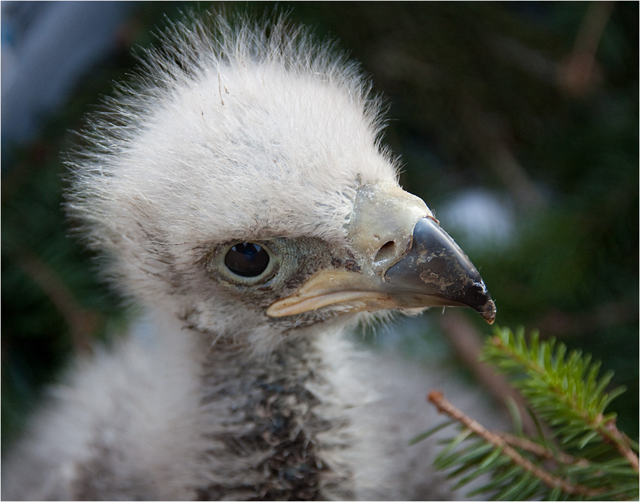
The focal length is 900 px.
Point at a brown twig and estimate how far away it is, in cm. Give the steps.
Position in the image: (508, 448)
Edges: (427, 397), (595, 495)
Span in the image = sqrt((595 - 427)^2 + (495 - 397)^2) = 194 px
Real span: about 4.6 cm
Distance from the camera = focal length * real span / span in the image = 900 * 4.6 / 194 = 21.3 cm
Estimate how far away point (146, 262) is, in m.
0.223
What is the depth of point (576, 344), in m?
0.299
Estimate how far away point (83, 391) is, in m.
0.299
